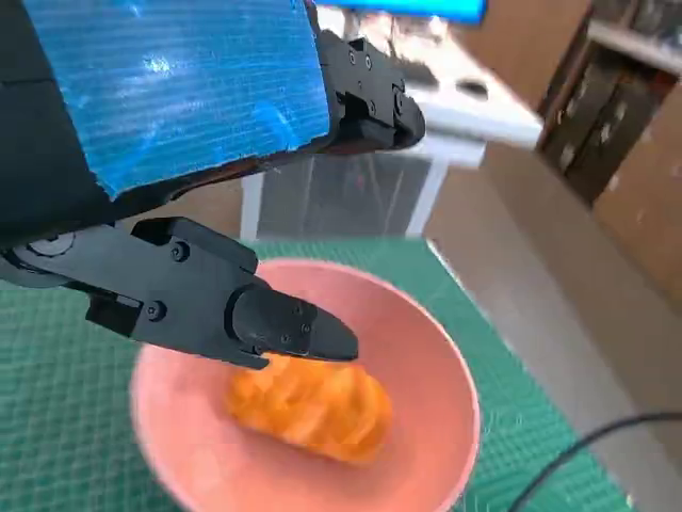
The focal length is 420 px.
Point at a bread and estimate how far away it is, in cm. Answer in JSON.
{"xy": [315, 404], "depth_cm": 25.5}
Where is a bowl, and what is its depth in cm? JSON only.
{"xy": [426, 352], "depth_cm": 28.6}
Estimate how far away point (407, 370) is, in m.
0.29
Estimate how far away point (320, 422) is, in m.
0.25
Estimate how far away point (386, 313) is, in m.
0.30
